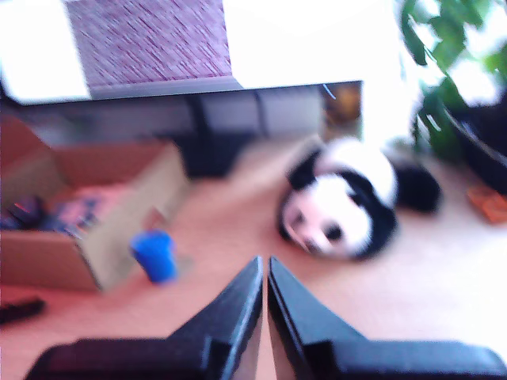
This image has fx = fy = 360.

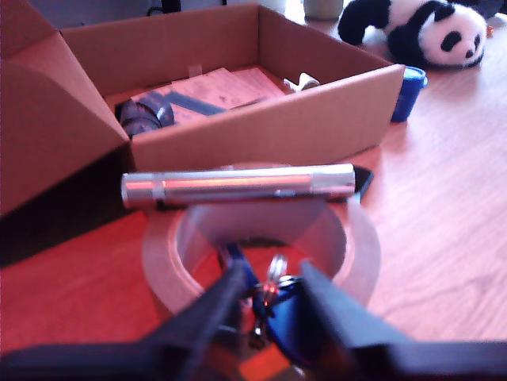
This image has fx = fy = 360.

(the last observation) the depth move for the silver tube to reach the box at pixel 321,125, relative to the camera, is farther
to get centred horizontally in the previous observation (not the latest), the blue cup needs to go right.
